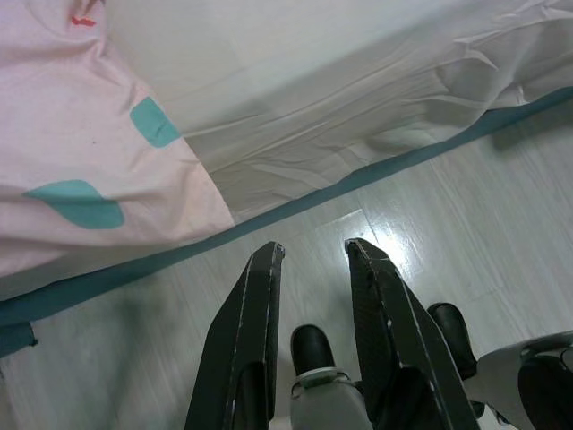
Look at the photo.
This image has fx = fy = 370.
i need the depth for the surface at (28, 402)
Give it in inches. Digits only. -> 24.8
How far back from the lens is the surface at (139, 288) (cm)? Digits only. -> 66.5
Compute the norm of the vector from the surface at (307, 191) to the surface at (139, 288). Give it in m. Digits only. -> 0.394
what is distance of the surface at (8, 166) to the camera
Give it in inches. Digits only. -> 6.7
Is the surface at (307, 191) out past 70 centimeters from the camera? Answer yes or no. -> no
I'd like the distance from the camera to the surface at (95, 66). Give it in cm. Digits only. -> 19.7
